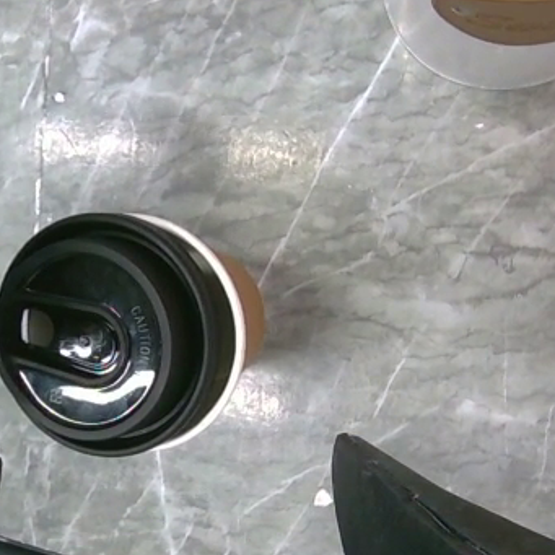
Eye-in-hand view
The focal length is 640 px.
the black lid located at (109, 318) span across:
9 centimetres
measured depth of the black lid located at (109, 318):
21 centimetres
